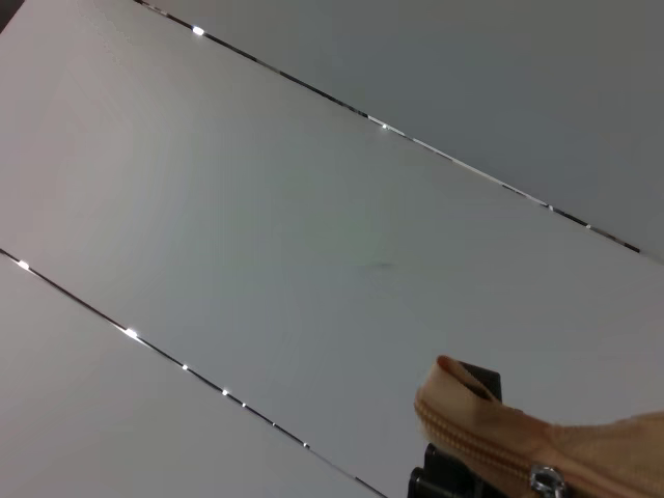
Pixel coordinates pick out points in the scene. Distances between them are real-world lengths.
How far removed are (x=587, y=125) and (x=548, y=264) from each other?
0.667ft

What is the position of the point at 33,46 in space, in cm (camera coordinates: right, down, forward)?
(-44.3, -29.7, 92.0)

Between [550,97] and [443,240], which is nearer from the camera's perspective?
[550,97]

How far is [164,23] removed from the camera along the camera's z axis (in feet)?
2.98

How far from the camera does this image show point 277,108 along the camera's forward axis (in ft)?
2.83

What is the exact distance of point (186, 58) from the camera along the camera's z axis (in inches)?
35.16

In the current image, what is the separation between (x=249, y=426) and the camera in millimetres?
769

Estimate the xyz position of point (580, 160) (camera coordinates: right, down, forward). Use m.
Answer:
(0.265, -0.099, 0.695)

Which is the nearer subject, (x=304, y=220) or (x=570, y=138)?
(x=570, y=138)

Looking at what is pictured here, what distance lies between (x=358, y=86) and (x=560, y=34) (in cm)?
29.4

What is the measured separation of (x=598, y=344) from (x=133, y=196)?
24.54 inches

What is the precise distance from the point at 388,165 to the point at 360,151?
0.138ft

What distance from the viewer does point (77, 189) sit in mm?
862

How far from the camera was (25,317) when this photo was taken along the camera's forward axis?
82.5 cm

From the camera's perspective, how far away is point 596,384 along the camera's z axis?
0.75 meters

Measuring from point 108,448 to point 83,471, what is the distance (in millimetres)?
39

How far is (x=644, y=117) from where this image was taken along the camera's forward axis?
0.59 metres

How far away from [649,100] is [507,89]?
0.455 feet

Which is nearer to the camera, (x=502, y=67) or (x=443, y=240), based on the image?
(x=502, y=67)

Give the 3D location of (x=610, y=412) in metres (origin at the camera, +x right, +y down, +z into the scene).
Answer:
(0.315, 0.188, 0.738)

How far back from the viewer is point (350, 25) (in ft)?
2.30
